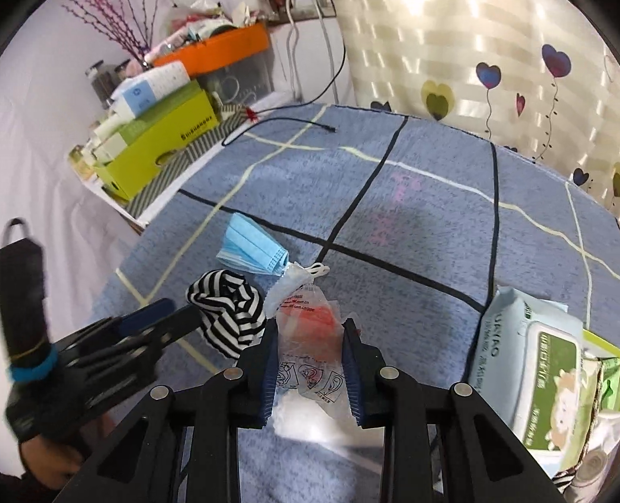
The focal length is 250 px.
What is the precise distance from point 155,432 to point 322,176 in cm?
30.4

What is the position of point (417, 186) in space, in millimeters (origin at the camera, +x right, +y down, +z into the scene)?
(130, -79, 272)

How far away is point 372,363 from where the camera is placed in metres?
0.08

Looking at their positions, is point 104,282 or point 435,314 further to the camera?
point 104,282

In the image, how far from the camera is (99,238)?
2.537 ft

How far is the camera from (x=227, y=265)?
251 millimetres

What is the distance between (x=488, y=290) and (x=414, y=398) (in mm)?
184

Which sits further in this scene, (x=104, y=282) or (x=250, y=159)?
(x=104, y=282)

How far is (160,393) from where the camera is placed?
0.06 metres

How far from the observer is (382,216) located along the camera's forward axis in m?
0.25

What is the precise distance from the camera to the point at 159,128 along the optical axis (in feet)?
1.22

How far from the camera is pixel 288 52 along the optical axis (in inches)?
18.32

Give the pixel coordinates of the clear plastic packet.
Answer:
[308, 331]

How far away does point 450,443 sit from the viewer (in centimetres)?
4.7

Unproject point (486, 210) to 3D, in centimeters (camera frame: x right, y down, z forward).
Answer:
(21.0, -5.2, 23.8)

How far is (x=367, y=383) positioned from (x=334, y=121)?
41.7cm

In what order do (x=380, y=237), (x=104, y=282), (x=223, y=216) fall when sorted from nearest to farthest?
1. (x=380, y=237)
2. (x=223, y=216)
3. (x=104, y=282)

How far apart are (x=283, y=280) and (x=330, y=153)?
10.07 inches
